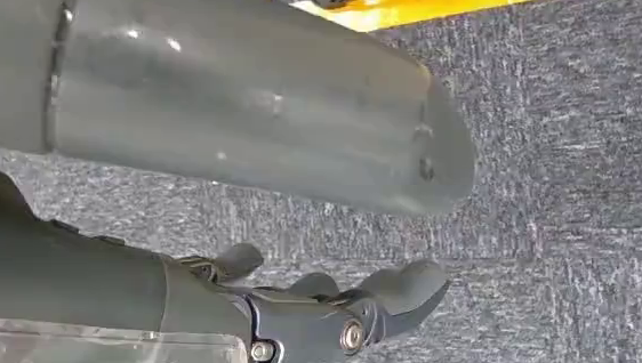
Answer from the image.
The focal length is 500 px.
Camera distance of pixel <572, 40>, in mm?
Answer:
Close to 542 mm.
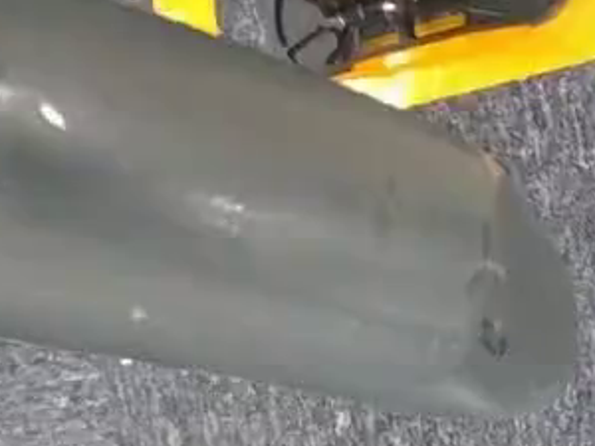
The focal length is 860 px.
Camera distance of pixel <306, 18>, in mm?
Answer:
Close to 676 mm.
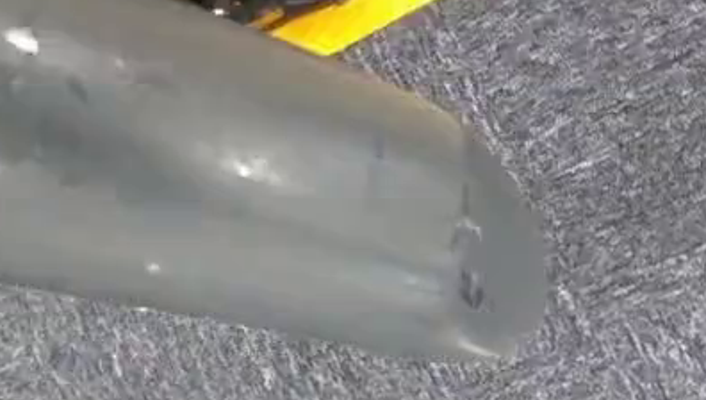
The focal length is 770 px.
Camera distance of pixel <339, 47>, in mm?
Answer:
Close to 667 mm.
